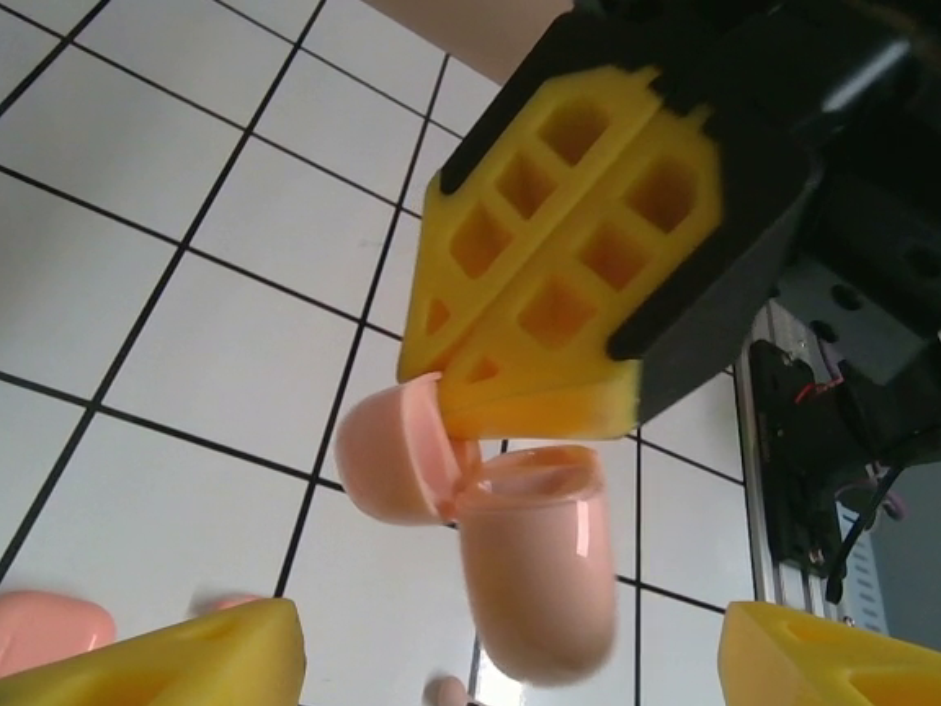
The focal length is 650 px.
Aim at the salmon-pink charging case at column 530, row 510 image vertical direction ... up
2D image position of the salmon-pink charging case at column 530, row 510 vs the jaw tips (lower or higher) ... higher
